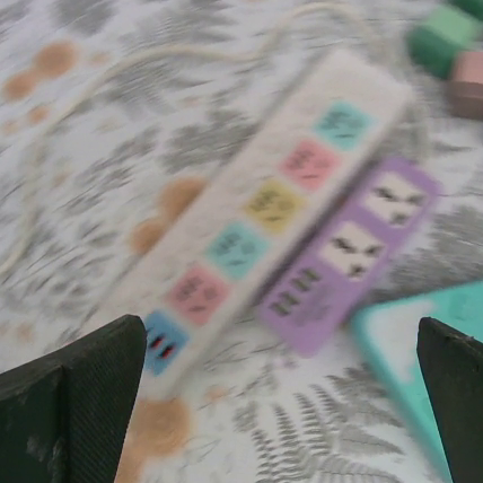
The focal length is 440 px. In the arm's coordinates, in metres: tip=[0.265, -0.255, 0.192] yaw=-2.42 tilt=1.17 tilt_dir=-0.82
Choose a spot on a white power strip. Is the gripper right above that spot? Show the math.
White power strip: at (213, 262)
Going straight down, the gripper lands at: (297, 369)
Offset right in the image ≈ -0.058 m
Offset up in the image ≈ 0.071 m
Image right, in the arm's axes = (cos(yaw), sin(yaw)) = (cos(-2.42), sin(-2.42)) = (-0.751, -0.661)
Image up, in the arm's axes = (-sin(yaw), cos(yaw)) = (0.661, -0.751)
Move = offset right * image right + offset up * image up = -0.058 * (-0.751, -0.661) + 0.071 * (0.661, -0.751) = (0.090, -0.015) m
New position = tip + move = (0.265, -0.255) + (0.090, -0.015) = (0.355, -0.270) m
Length of the move = sqrt(0.090^2 + (-0.015)^2) = 0.091 m
Lined up (within 0.02 m)? 0.091 >= 0.02, so no
